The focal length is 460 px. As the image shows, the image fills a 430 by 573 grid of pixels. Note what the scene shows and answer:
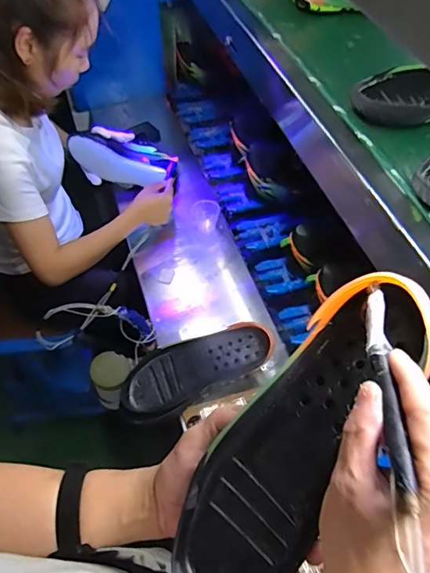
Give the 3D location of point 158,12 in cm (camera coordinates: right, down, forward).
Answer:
(-15.7, -74.1, 134.3)

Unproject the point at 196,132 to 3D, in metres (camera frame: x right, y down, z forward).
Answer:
(-0.058, -0.462, 1.460)

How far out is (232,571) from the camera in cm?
31.8

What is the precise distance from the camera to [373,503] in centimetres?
23.6

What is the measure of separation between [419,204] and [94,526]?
1.685 feet

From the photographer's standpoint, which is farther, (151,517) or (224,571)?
(151,517)

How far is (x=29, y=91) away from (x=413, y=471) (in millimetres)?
910

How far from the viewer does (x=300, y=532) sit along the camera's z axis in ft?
1.03

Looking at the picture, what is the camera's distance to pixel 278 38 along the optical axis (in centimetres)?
87.2

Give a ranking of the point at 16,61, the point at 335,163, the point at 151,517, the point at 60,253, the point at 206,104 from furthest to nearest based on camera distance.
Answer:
1. the point at 206,104
2. the point at 335,163
3. the point at 60,253
4. the point at 16,61
5. the point at 151,517

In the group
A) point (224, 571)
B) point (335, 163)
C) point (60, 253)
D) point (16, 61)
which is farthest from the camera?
point (335, 163)

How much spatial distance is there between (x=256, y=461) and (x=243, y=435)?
0.074ft

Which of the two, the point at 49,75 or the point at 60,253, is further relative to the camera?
the point at 60,253

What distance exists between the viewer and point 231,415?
0.36 m

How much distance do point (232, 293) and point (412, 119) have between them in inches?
18.66

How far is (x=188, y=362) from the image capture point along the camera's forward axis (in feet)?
2.69

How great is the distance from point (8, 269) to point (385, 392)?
3.439 feet

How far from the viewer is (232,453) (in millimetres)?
354

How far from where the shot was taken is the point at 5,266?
1.11 m

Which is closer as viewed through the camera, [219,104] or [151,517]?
[151,517]

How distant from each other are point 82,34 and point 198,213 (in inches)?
17.25

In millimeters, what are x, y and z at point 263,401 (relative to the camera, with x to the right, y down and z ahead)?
(39, 93, 357)

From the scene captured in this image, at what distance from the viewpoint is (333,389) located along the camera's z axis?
0.34 metres
